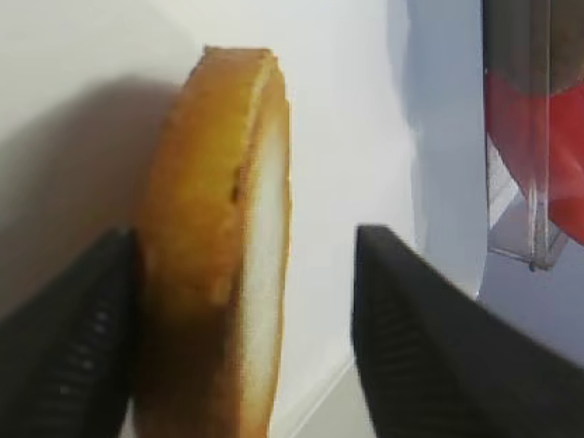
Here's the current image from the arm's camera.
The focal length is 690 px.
Prompt: how far apart pixel (434, 42) and pixel (84, 128)
(Unit: centimetres) A rough figure will do.
Response: It's about 18 cm.

Prompt: Pixel (98, 320) to pixel (197, 416), how far, in centimetres? A rough figure will do.
Response: My estimate is 3 cm.

Prompt: Pixel (434, 42) — depth, in centimetres? A rough figure will do.
Response: The camera is 29 cm from pixel (434, 42).

Prompt: I need the actual distance from pixel (483, 353) to pixel (188, 128), not the on-screen one. (Unit: centimetres) A rough figure will do.
Response: roughly 6 cm

Prompt: What's the camera's distance to pixel (84, 128), in centimetres? A rough figure will do.
Response: It's roughly 15 cm from the lens.

